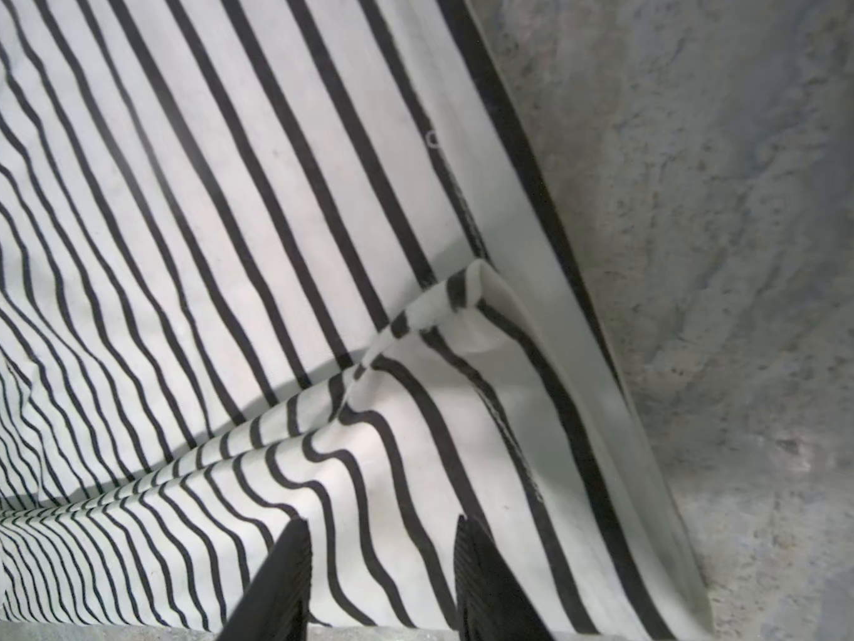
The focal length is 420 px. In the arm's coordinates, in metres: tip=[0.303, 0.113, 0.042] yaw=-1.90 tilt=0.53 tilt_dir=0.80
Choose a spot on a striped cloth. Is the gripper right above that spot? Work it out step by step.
Striped cloth: pixel (219, 304)
Going straight down, the gripper lands at: (424, 462)
Error right in the picture ≈ -0.079 m
Error up in the picture ≈ 0.034 m
Picture right, in the arm's axes = (cos(yaw), sin(yaw)) = (cos(-1.90), sin(-1.90)) = (-0.323, -0.946)
Picture up, in the arm's axes = (-sin(yaw), cos(yaw)) = (0.946, -0.323)
Move = error right × picture right + error up × picture up = -0.079 × (-0.323, -0.946) + 0.034 × (0.946, -0.323) = (0.058, 0.064) m
Goal = tip + move = (0.303, 0.113) + (0.058, 0.064) = (0.361, 0.177) m
Distance to move = √(0.058² + 0.064²) = 0.086 m
Lined up (within 0.02 m)? 0.086 ≥ 0.02, so no
